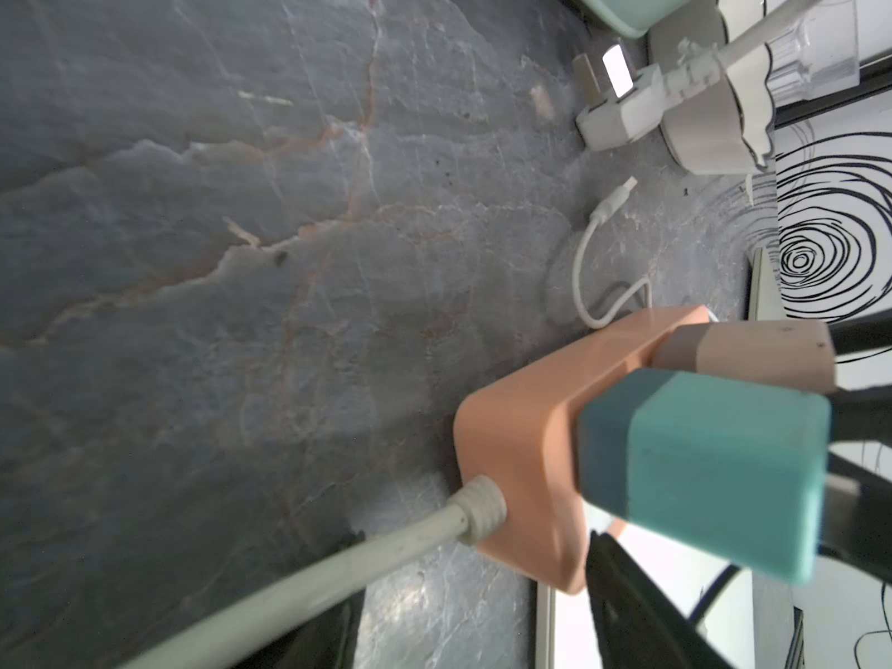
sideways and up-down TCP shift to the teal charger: Right by 47 millimetres; up by 33 millimetres.
